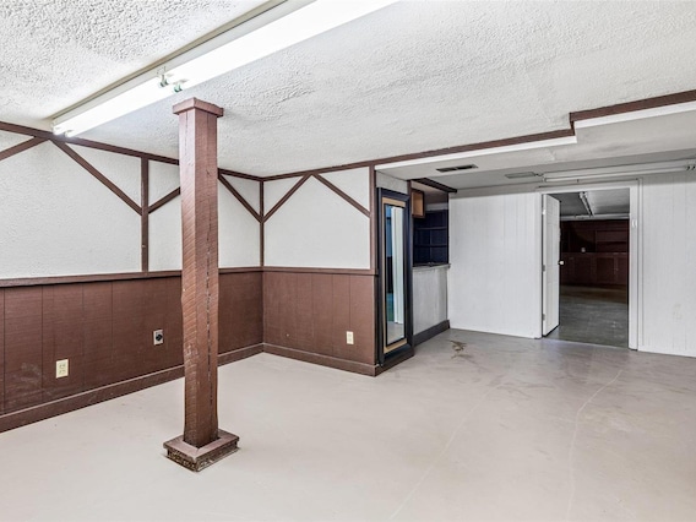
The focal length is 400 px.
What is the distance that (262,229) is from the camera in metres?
4.90

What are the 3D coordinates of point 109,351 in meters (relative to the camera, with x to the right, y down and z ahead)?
(-2.04, 0.77, 3.31)

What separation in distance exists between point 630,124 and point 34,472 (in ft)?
13.8

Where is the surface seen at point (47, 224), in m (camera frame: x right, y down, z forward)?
(-2.29, -0.28, 2.93)

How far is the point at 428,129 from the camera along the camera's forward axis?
3043 mm

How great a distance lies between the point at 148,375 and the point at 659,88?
4311 mm

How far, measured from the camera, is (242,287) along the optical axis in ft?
15.2

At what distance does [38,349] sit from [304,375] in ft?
7.34

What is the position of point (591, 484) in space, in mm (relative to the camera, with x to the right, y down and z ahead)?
(1297, 1195, 2179)

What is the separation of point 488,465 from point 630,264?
395 centimetres

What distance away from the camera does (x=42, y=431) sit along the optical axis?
268 centimetres

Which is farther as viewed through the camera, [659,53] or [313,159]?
[313,159]

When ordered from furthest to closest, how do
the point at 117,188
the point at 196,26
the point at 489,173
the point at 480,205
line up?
the point at 480,205, the point at 489,173, the point at 117,188, the point at 196,26

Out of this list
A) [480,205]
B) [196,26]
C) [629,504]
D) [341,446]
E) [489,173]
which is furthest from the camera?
[480,205]

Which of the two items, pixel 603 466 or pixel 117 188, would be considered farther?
pixel 117 188

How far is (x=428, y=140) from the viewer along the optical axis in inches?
132

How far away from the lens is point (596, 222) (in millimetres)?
13234

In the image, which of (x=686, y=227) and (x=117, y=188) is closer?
(x=117, y=188)

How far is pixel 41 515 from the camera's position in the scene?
1.84 m

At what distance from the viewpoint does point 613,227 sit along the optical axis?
12968mm

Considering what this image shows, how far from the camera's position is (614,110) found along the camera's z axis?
2567 millimetres

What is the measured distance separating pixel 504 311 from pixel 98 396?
503 centimetres

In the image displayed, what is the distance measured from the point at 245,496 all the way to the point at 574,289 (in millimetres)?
11963
